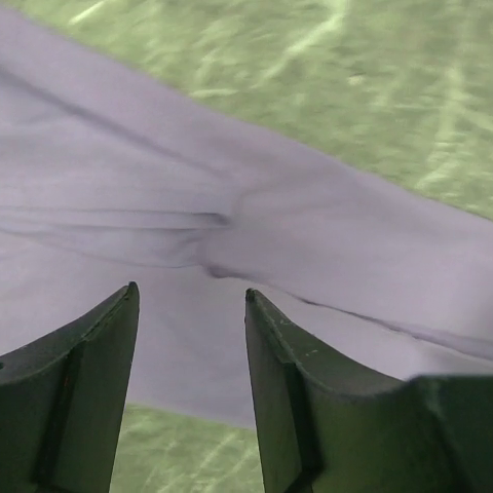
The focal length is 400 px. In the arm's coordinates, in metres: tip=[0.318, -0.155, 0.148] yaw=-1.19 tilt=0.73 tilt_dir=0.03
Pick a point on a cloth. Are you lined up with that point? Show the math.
Cloth: at (49, 179)
Spot straight below the gripper: (142, 235)
Gap right in the picture ~ -0.058 m
Gap up in the picture ~ 0.038 m
Picture right, in the arm's axes = (cos(yaw), sin(yaw)) = (cos(-1.19), sin(-1.19)) = (0.372, -0.928)
Picture up, in the arm's axes = (-sin(yaw), cos(yaw)) = (0.928, 0.372)
Move = gap right * picture right + gap up * picture up = -0.058 * (0.372, -0.928) + 0.038 * (0.928, 0.372) = (0.014, 0.068) m
Target = tip + move = (0.318, -0.155) + (0.014, 0.068) = (0.332, -0.087) m
Distance to move = sqrt(0.014**2 + 0.068**2) = 0.069 m
Lined up (within 0.02 m)? 0.069 >= 0.02, so no
